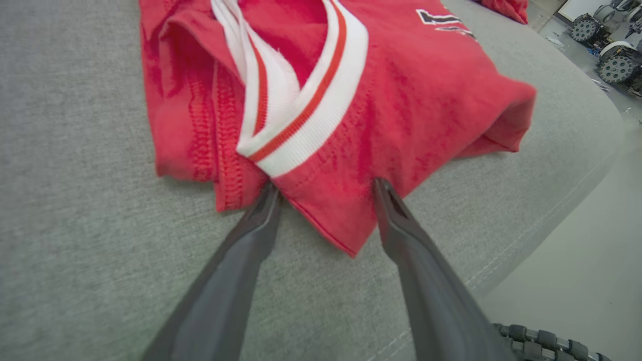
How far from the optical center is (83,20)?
0.378 ft

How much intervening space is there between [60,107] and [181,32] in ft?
0.19

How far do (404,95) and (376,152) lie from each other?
28mm

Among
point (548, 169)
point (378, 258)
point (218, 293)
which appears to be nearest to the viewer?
point (218, 293)

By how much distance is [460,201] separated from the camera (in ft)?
0.48

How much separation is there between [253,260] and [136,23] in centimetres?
14.0

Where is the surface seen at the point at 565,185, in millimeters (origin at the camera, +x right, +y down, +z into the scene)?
(210, 11, 200)

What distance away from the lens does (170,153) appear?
84 mm

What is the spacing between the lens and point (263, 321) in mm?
87

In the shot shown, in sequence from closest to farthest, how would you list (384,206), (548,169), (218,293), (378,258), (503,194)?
1. (218,293)
2. (384,206)
3. (378,258)
4. (503,194)
5. (548,169)

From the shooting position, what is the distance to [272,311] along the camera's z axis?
9.0cm

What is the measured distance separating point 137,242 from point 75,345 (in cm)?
3.3

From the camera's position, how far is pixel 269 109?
9.2cm

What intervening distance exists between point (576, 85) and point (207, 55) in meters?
0.47

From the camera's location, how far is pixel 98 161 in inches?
3.48

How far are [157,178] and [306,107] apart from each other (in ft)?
0.21

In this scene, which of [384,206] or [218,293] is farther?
[384,206]

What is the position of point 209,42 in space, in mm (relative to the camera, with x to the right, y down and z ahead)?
(-43, -51, 93)

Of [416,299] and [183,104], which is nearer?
[416,299]

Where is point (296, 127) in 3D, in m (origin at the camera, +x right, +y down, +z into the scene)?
(-0.009, -0.017, 0.090)

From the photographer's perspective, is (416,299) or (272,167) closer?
(416,299)

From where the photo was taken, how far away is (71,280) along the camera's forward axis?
0.07 meters

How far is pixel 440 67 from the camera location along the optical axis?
10.9cm
